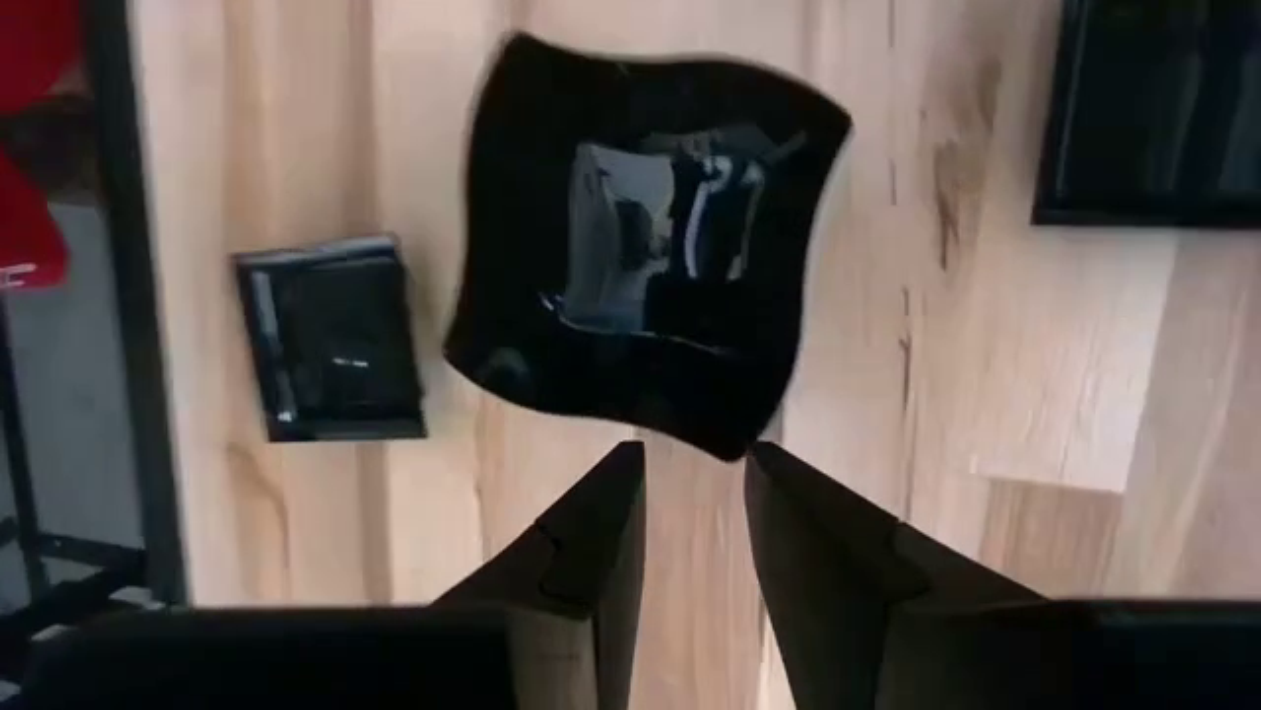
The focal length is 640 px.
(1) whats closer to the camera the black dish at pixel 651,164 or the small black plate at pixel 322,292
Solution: the black dish
